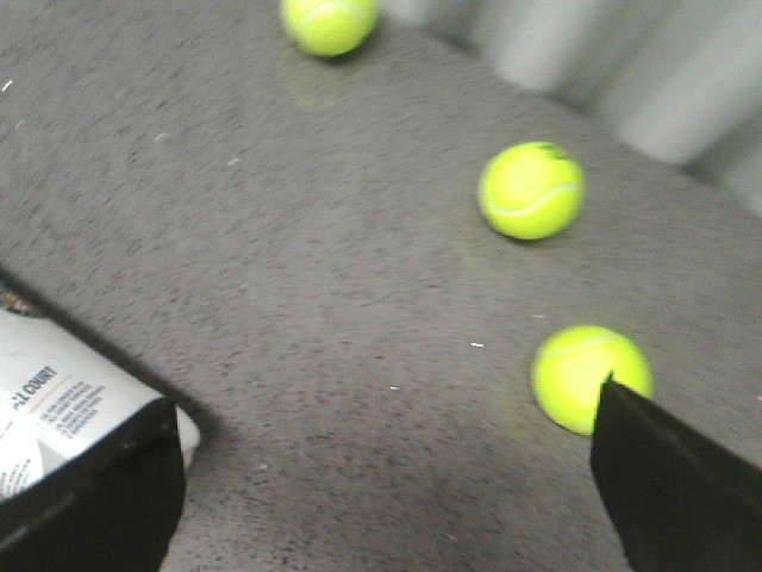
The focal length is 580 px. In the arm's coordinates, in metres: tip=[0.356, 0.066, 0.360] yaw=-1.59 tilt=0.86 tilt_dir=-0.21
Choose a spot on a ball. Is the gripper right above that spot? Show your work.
Ball: at (532, 181)
Spot straight below the gripper: (300, 531)
Error right in the image ≈ 0.139 m
Error up in the image ≈ 0.207 m
Image right, in the arm's axes = (cos(yaw), sin(yaw)) = (cos(-1.59), sin(-1.59)) = (-0.019, -1.000)
Image up, in the arm's axes = (-sin(yaw), cos(yaw)) = (1.000, -0.019)
Move = error right · image right + error up · image up = 0.139 · (-0.019, -1.000) + 0.207 · (1.000, -0.019) = (0.204, -0.143) m
New position = tip + move = (0.356, 0.066) + (0.204, -0.143) = (0.560, -0.077) m
Distance to move = √(0.204² + (-0.143)²) = 0.249 m
Lined up (within 0.02 m)? 0.249 ≥ 0.02, so no
